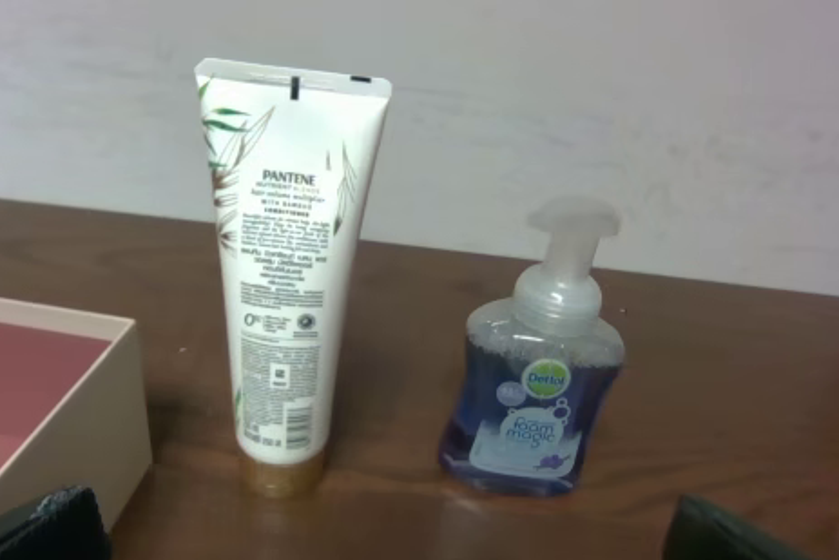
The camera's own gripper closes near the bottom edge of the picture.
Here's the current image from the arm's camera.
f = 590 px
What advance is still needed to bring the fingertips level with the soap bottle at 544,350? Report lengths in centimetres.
Looks like 17.9 cm.
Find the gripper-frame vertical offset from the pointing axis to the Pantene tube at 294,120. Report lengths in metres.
The gripper should go 0.048 m up.
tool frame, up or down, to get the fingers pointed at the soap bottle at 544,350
Move the gripper down.
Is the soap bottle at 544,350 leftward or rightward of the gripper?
I'm going with right.
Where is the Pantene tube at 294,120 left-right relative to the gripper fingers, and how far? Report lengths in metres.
0.033 m to the left, roughly.
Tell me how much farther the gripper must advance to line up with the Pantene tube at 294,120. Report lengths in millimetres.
Approx. 169 mm.
